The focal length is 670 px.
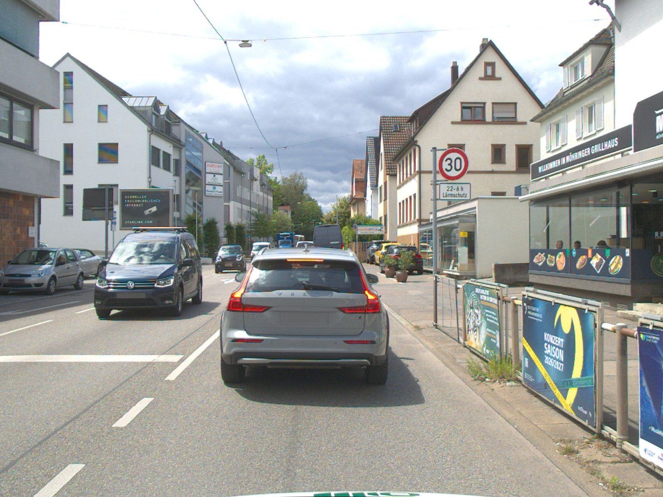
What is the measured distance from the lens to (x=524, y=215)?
26428mm

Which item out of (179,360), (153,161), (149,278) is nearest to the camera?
(179,360)

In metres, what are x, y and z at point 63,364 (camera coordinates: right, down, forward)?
(-3.47, 1.43, 8.69)

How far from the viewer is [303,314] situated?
6651 mm

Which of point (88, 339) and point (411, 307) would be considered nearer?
point (88, 339)

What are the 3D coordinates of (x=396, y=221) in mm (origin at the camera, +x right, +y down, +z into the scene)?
(5583, -2245, 57652)

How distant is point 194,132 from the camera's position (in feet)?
213

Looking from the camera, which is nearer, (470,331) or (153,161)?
(470,331)

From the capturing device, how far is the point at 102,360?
8.95 meters

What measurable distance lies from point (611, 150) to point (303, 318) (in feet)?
35.0

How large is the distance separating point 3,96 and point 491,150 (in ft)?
91.5

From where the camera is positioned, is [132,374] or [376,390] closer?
[376,390]

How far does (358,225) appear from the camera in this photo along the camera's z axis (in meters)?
58.0

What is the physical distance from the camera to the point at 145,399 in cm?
667

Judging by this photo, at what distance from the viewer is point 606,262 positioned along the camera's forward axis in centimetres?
1498

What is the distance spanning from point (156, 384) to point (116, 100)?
51538 millimetres

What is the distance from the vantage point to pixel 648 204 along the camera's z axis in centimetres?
2020

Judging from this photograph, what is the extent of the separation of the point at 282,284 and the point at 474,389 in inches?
93.7

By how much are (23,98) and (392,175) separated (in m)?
35.3

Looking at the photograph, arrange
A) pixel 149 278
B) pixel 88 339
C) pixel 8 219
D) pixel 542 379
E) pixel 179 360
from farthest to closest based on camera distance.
pixel 8 219, pixel 149 278, pixel 88 339, pixel 179 360, pixel 542 379

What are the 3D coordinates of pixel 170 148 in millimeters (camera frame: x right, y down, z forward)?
(-14602, -8638, 60620)

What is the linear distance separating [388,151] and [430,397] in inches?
2103

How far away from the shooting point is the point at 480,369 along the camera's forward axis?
7737mm
